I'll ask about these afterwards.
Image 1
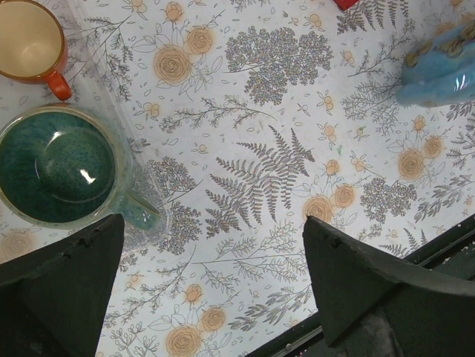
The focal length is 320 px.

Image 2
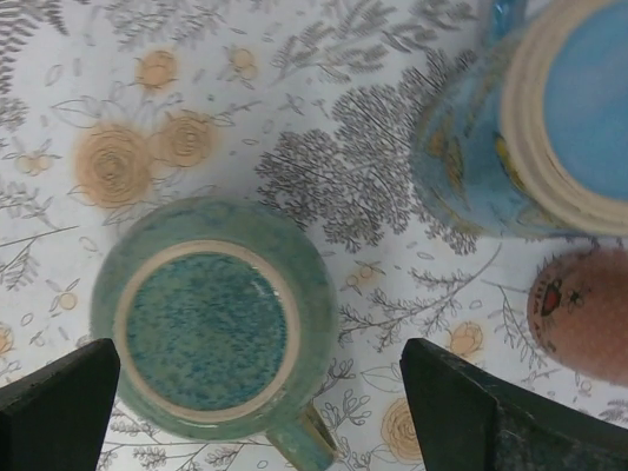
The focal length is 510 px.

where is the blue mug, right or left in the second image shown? left
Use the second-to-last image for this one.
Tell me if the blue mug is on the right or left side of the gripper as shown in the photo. right
